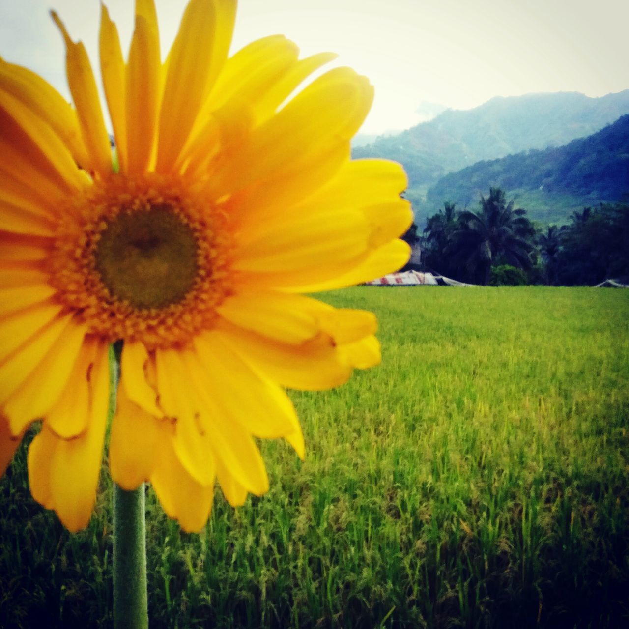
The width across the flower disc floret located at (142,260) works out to 32 millimetres.
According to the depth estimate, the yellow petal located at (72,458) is 134 millimetres from the camera.
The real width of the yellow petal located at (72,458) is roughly 13 millimetres.
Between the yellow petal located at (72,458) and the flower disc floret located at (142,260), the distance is 37 millimetres.
